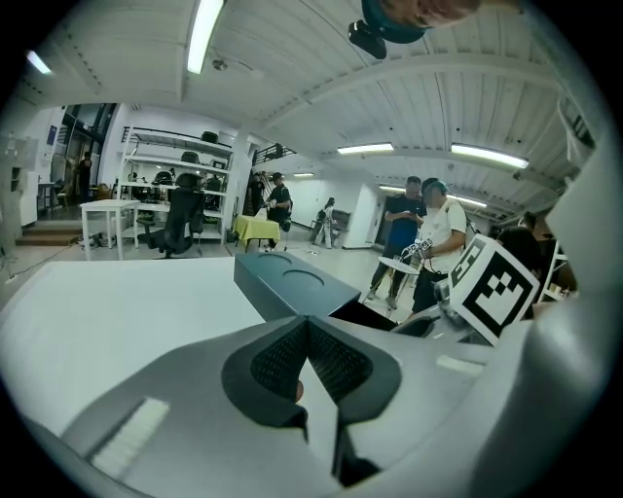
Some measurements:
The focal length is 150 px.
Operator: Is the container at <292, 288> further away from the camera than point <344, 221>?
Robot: No.
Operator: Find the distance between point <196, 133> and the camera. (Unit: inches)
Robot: About 198.6 in.
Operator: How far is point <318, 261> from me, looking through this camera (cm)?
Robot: About 329.1 cm.
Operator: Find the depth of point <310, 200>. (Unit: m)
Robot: About 5.849 m.
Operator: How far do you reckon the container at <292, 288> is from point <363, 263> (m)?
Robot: About 4.080 m.
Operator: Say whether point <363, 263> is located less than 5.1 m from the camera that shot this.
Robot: Yes.
